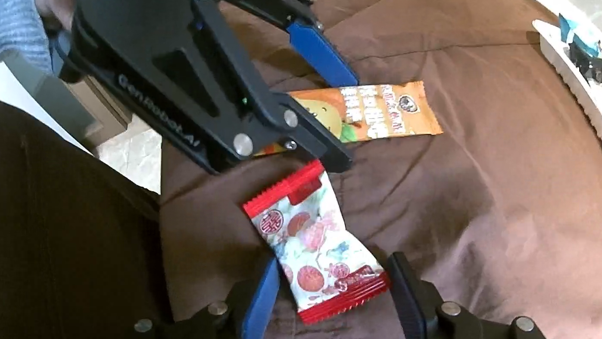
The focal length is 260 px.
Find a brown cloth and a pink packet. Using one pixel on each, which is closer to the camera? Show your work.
Brown cloth: at (506, 210), depth ≈ 13.4 cm
Pink packet: at (332, 274), depth ≈ 11.4 cm
Compare the depths: 11.4 < 13.4
Answer: pink packet
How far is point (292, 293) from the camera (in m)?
0.113
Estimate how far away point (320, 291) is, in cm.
11.1
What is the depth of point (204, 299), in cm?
11.0
